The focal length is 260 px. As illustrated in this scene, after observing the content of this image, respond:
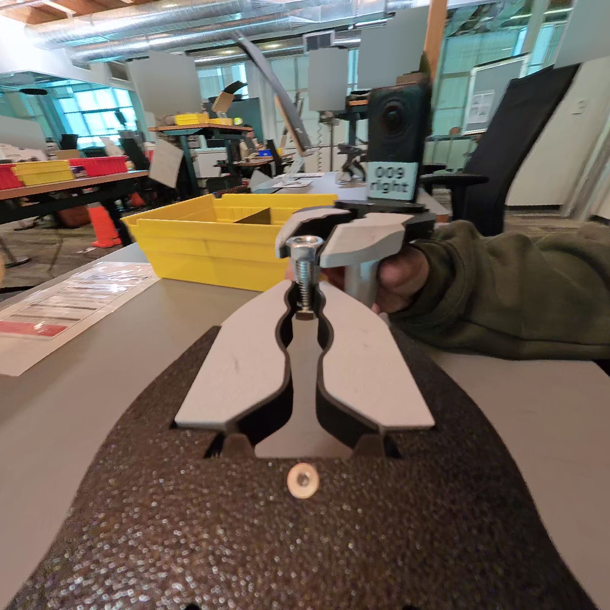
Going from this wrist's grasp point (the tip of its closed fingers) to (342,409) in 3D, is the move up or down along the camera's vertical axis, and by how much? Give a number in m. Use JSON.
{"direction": "down", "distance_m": 0.038}

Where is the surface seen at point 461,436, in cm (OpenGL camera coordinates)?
(3.7, -3.1, -6.0)

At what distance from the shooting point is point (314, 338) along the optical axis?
0.928 feet

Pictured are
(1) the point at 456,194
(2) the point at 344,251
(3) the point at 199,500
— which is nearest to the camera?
(3) the point at 199,500

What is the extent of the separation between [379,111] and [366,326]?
18.0cm

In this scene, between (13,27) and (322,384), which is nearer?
(322,384)

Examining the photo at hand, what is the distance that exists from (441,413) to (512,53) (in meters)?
7.431

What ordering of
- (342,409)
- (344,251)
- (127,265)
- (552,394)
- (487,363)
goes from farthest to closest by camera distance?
(127,265)
(487,363)
(552,394)
(344,251)
(342,409)

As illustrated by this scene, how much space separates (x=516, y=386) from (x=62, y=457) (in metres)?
0.358

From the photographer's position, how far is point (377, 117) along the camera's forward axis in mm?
191

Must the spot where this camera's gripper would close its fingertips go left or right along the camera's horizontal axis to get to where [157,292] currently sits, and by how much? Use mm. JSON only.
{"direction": "left", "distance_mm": 229}

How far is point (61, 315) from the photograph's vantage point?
1.160 ft

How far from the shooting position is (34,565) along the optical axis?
13.7cm

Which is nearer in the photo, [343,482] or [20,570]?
[343,482]

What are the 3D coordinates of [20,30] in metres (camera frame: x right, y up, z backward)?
(-5.245, 5.046, -4.713)

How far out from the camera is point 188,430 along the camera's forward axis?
62mm

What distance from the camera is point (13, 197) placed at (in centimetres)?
118.6

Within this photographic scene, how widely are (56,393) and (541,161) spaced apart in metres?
4.500

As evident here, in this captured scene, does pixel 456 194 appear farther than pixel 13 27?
No

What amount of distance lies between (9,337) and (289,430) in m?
0.378

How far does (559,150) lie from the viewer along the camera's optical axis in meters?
2.944

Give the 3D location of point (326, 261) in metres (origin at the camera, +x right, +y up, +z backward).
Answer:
(0.010, 0.019, -0.114)

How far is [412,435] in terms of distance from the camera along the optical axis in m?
0.061

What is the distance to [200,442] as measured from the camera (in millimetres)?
59

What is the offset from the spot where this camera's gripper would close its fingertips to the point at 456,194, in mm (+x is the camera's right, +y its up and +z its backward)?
(529, 374, -748)

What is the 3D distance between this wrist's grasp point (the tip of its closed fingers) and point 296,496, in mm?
106

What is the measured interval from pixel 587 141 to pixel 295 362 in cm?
447.0
